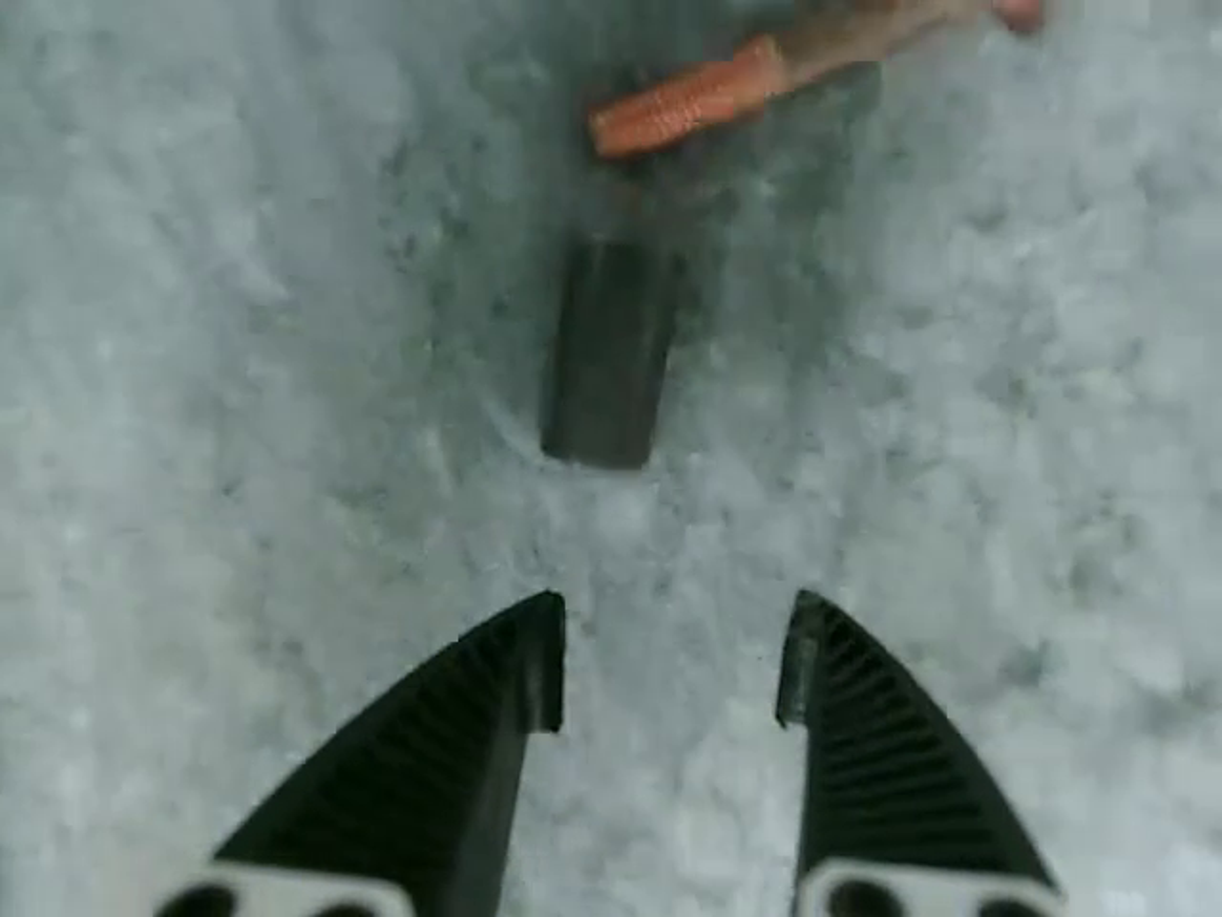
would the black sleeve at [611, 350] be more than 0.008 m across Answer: yes
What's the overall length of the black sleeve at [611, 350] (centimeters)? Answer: ~3.5 cm
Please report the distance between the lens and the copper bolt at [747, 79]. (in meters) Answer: ~0.128 m
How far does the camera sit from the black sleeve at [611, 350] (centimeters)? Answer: ~13.1 cm
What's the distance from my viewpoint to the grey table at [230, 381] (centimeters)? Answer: ~14.1 cm
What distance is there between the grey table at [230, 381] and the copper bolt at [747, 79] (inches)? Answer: ~3.7 in
